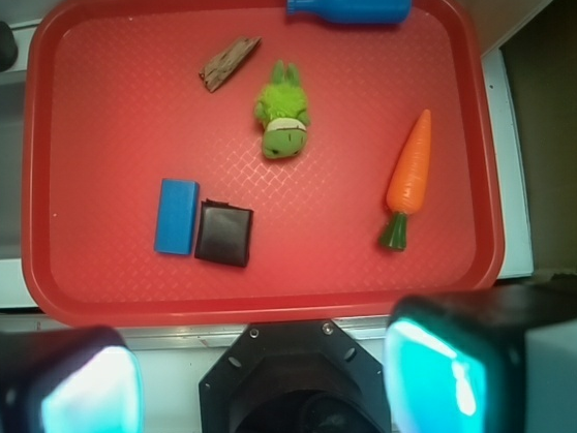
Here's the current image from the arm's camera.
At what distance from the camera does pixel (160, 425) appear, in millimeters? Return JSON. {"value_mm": 277}
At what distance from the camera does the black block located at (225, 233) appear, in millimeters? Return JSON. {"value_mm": 279}
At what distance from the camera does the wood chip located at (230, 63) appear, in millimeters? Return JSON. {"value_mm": 295}
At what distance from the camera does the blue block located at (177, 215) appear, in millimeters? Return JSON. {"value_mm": 278}
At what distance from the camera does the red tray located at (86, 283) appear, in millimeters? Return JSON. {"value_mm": 277}
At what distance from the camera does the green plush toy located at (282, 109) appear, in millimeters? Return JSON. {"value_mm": 276}
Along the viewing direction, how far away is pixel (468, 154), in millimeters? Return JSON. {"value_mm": 313}
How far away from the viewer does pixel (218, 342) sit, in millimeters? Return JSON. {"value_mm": 287}
